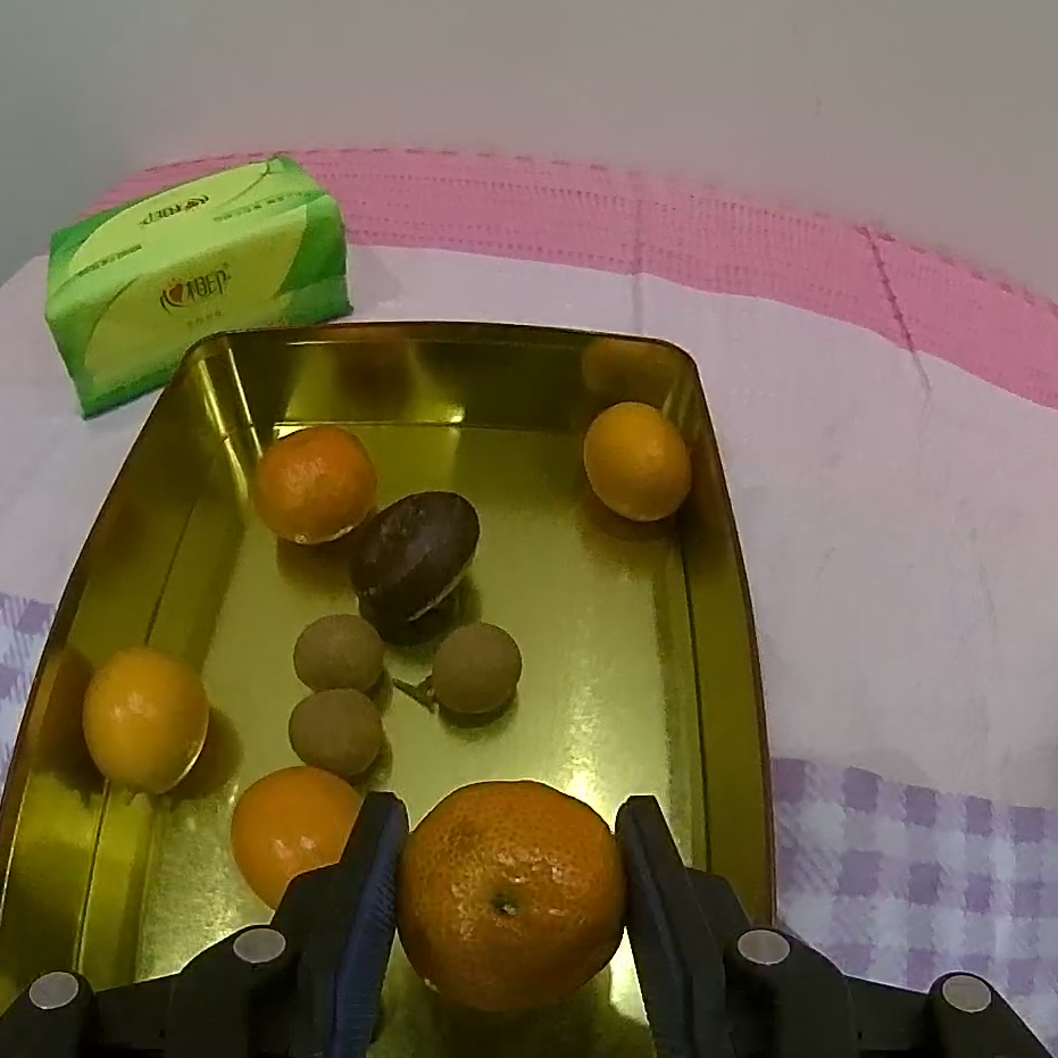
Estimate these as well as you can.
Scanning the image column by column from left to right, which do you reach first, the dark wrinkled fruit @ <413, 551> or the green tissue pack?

the green tissue pack

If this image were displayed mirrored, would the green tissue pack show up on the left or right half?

right

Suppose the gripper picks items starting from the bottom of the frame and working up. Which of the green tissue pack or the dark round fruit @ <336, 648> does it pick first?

the dark round fruit

